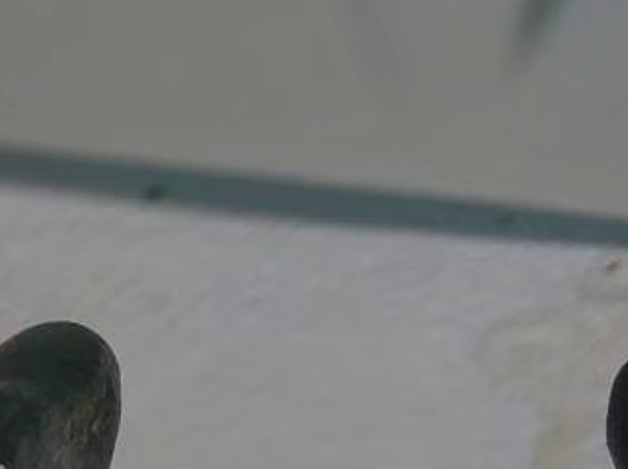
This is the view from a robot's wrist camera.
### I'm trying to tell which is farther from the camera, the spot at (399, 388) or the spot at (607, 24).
spot at (399, 388)

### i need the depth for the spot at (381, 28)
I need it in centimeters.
17.6

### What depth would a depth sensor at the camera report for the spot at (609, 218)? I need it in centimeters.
20.9

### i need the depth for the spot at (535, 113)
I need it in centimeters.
19.1

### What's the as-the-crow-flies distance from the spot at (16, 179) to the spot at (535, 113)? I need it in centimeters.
12.1

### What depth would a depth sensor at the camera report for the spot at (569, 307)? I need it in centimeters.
22.3

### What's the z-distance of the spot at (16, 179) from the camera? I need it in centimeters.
18.6

